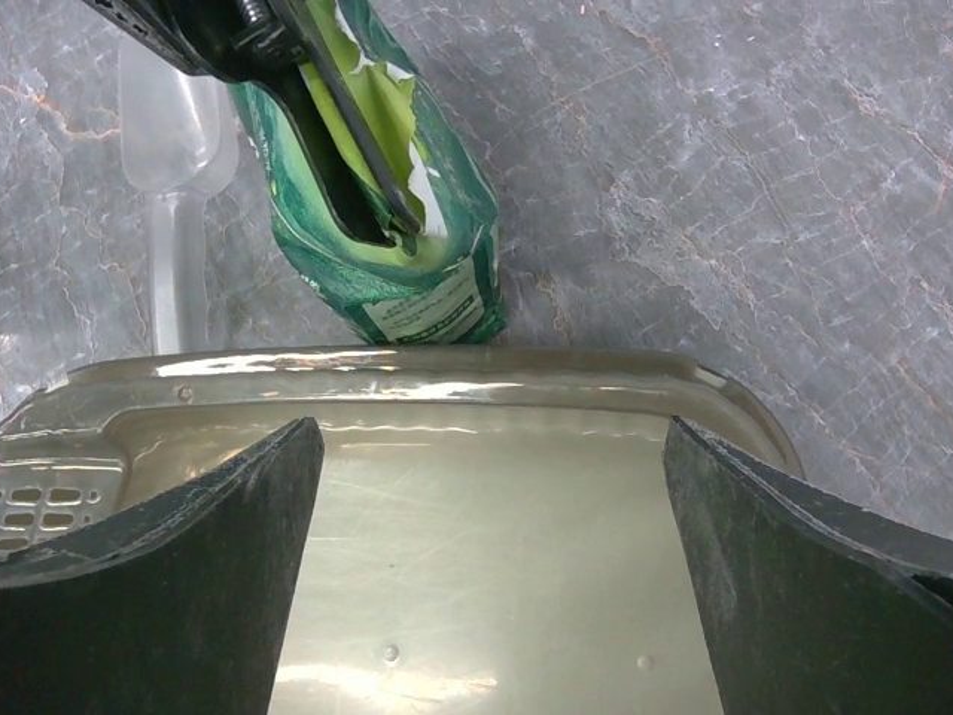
Prompt: Relative to the camera, is the scoop @ [179, 145] closer or farther than the green pouch @ [425, 306]?
a. farther b. closer
Response: a

Prompt: To bring the scoop @ [179, 145] to the green pouch @ [425, 306], is the motion to the right or to the left in the image?
a. left b. right
Response: b

Prompt: For the green pouch @ [425, 306] to reach the scoop @ [179, 145], which vertical direction in the image does it need to move?
a. down b. up
Response: b

